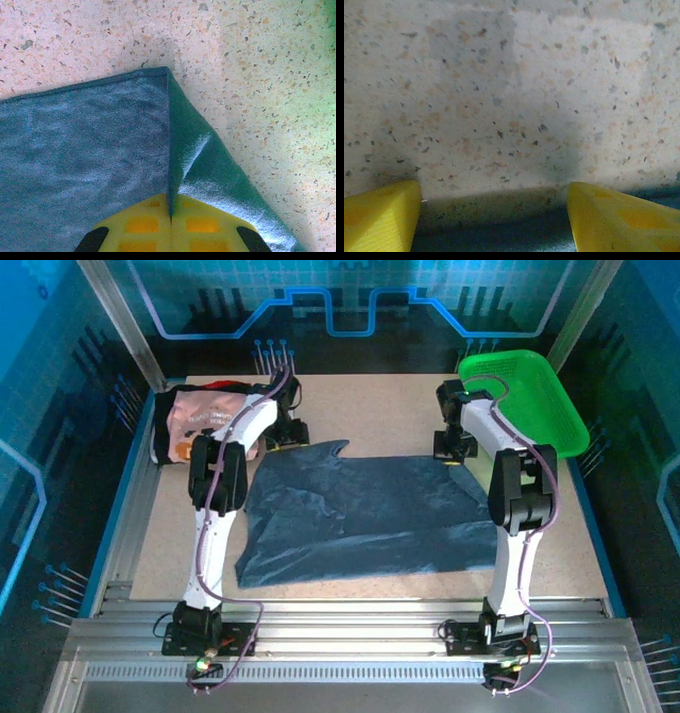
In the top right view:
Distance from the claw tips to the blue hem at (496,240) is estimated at 2 centimetres.
